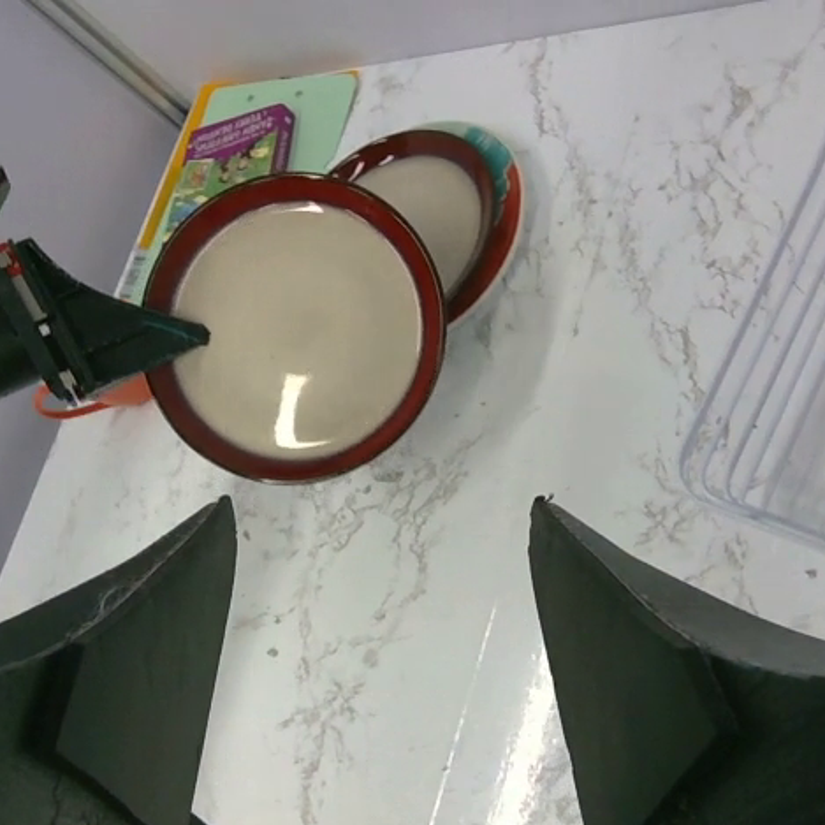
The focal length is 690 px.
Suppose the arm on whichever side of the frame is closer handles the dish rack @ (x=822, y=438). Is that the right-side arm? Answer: Yes
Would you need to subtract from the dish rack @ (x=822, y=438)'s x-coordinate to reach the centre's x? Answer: Yes
